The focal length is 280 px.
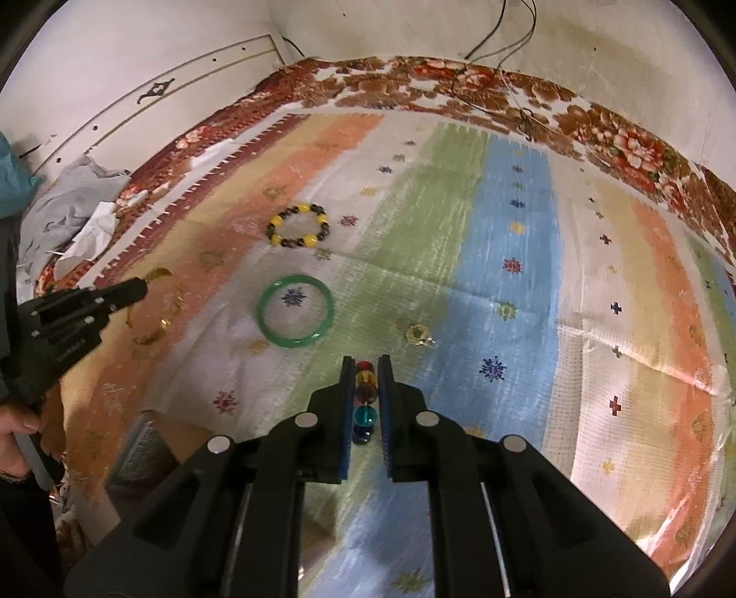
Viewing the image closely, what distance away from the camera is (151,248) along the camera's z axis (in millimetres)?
333

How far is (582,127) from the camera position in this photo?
0.48 metres

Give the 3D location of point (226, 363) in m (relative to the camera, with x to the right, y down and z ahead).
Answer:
(-0.128, 0.060, 0.227)

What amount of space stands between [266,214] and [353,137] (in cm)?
24.7

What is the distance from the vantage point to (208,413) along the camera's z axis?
200 millimetres

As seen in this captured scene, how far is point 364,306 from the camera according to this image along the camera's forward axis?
256 millimetres

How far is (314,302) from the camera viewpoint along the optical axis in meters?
0.26

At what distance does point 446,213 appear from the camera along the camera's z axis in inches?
12.62

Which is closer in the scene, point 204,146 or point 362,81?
point 204,146

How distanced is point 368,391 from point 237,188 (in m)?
0.41

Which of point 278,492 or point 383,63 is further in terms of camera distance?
point 383,63

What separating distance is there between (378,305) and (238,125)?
2.168ft

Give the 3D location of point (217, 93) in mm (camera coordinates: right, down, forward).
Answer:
(-532, -721, 697)

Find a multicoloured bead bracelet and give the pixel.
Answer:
(365,400)

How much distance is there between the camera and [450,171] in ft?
1.24

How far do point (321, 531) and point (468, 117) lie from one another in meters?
0.73

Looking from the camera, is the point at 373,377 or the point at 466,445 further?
the point at 373,377

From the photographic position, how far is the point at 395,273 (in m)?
0.27
